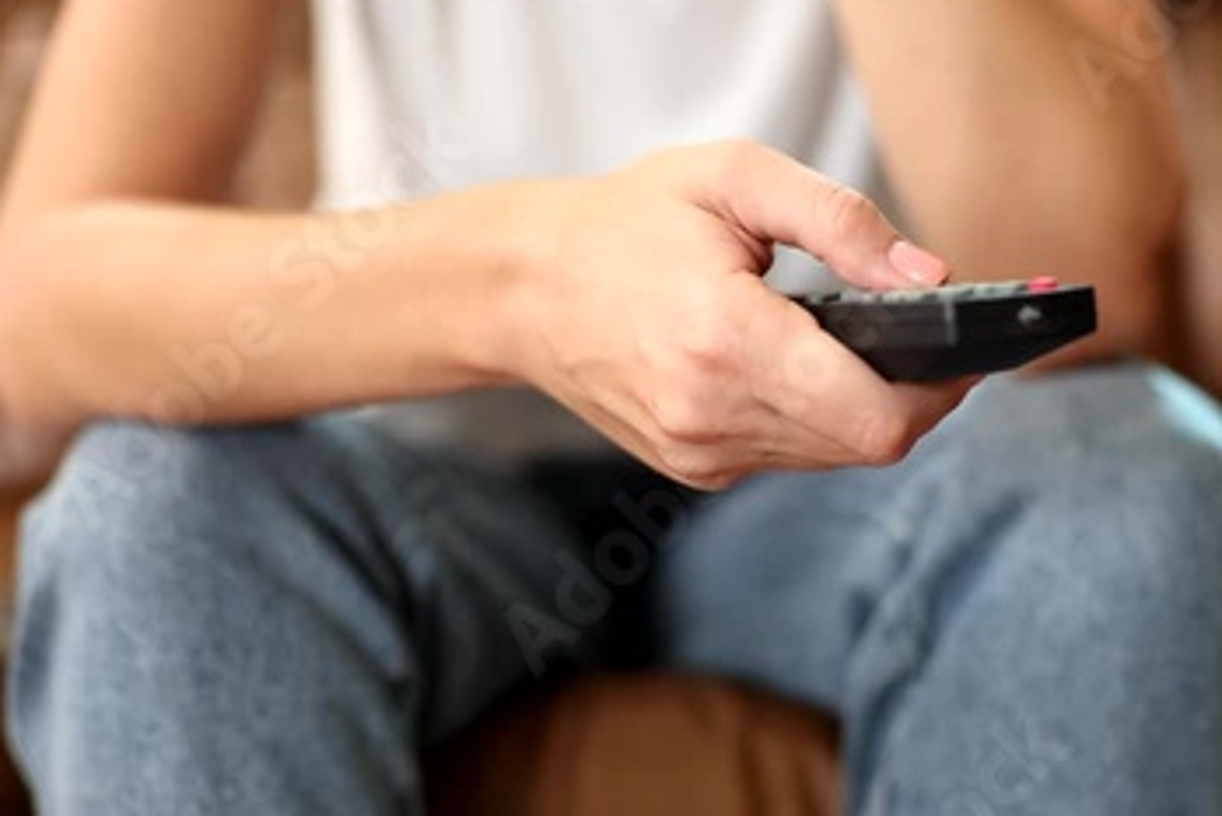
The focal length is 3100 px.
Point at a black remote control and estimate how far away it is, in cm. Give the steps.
Location: (957, 327)
Opposite edges: (828, 330), (1094, 320)
Apparent size = √((1094 − 828)² + (330 − 320)²) = 266 px
Real size ≈ 7.0 cm
Distance from the camera = focal length × real size / apparent size = 3100 × 7.0 / 266 = 81.6 cm
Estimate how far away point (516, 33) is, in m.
1.177
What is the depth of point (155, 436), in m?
0.954
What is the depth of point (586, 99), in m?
1.172
